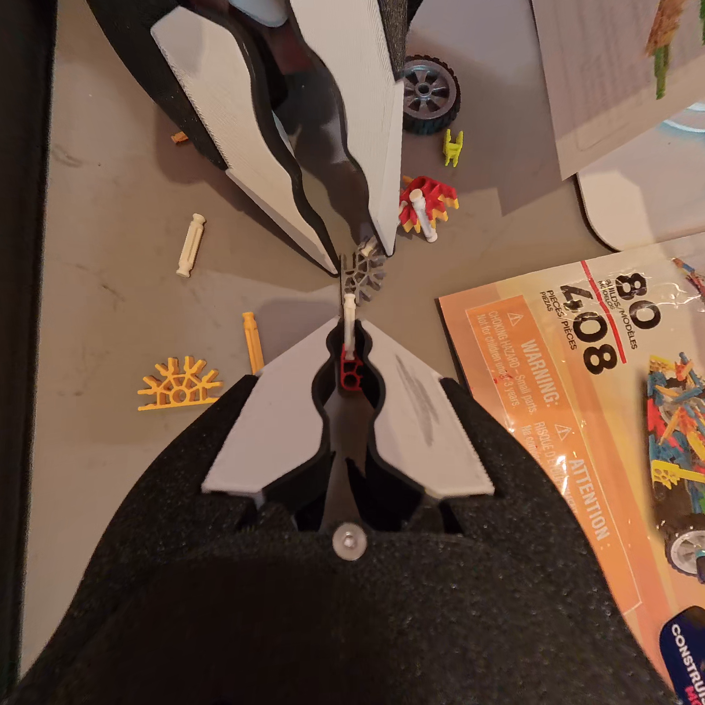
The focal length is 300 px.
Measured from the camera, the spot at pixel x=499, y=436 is 7.6 cm away.
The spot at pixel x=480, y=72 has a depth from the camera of 18.1 cm.
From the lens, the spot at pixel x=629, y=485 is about 14.1 cm away.
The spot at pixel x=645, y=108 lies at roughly 10.5 cm from the camera.
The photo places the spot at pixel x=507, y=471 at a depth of 6.8 cm.
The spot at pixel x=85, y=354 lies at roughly 14.5 cm from the camera.
